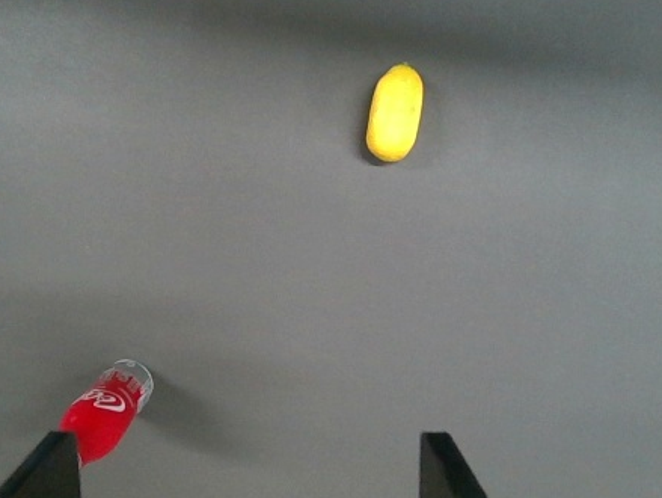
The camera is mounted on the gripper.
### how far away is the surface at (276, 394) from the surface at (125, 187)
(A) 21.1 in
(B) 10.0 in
B

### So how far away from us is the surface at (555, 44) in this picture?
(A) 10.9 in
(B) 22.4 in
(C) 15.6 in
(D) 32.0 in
B

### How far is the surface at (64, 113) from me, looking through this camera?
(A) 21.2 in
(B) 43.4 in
A

